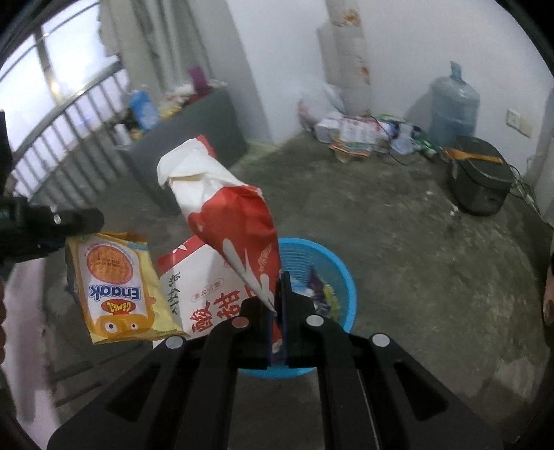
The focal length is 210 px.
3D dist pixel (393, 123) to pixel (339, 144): 35.9cm
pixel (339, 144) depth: 91.5cm
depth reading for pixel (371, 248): 60.8cm
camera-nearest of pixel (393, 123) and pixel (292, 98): Pixel (393, 123)
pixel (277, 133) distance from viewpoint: 113.4cm
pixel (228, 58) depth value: 83.7cm
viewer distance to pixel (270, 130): 109.3cm
